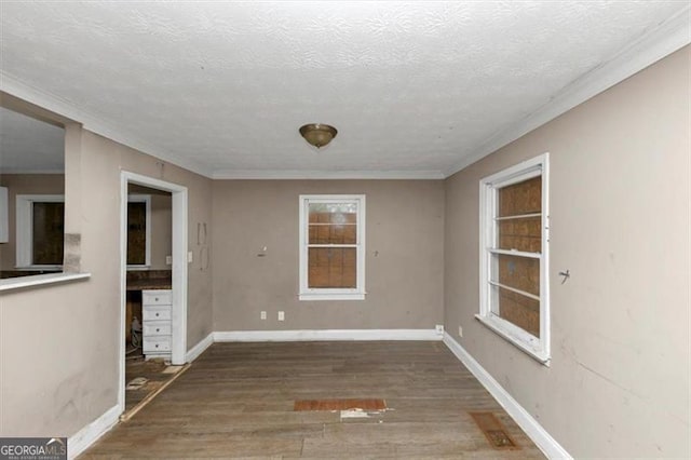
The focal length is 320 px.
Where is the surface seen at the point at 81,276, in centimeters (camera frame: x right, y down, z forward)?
(-185, 33, 222)

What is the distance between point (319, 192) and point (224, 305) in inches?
81.0

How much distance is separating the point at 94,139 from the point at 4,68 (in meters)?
0.76

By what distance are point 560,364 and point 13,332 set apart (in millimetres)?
3278

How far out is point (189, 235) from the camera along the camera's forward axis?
380 centimetres

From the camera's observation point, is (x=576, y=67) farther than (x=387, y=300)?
No

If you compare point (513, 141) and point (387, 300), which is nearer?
point (513, 141)

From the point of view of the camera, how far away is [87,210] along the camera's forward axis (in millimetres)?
2303

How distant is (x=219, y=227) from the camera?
4441 mm

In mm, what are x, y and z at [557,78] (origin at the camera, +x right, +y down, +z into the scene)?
(1156, -827, 1732)

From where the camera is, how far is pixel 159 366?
3592 millimetres

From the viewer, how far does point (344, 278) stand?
4566 mm

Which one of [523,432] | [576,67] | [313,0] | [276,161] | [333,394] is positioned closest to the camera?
[313,0]

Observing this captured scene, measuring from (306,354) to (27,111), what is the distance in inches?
132

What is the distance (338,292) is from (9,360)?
10.7 feet

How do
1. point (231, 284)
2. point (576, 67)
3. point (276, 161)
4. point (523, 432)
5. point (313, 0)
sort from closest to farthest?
1. point (313, 0)
2. point (576, 67)
3. point (523, 432)
4. point (276, 161)
5. point (231, 284)

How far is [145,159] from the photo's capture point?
2.98 metres

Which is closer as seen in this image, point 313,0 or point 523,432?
point 313,0

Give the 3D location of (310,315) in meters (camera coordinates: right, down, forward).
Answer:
(-0.50, 1.21, 4.48)

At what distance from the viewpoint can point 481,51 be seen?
1.45m

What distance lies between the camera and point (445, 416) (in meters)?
2.62

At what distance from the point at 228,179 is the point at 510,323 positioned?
383cm

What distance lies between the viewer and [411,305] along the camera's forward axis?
177 inches
